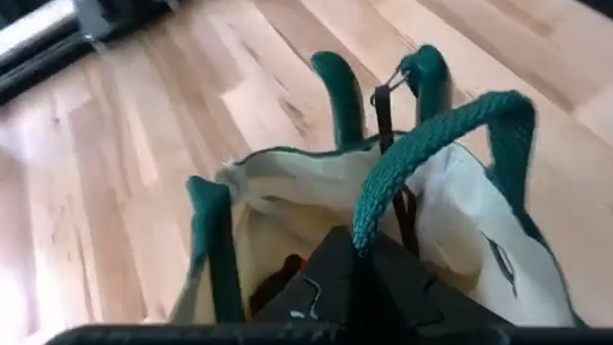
what depth is the spot at <99, 30> at
[millimeters] Reply in plain English.
From the viewpoint of this photo, the spot at <99, 30> is 500 mm away.
For this image, determine the depth of the spot at <34, 16>. [millimeters] Reply in plain English.
The spot at <34, 16> is at a depth of 606 mm.
how far is the spot at <379, 277> from the spot at <287, 132> in real life
[millimeters] Reply in plain English.
From the spot at <287, 132> to the spot at <379, 277> it is 287 mm.
Which is at less depth: the spot at <445, 311> or the spot at <287, 132>? Reply in plain English.
Of the spot at <445, 311> and the spot at <287, 132>, the lower depth value goes to the spot at <445, 311>.
Quick sanity check: the spot at <379, 277> more than 60 mm out from the camera? Return a boolean.
true
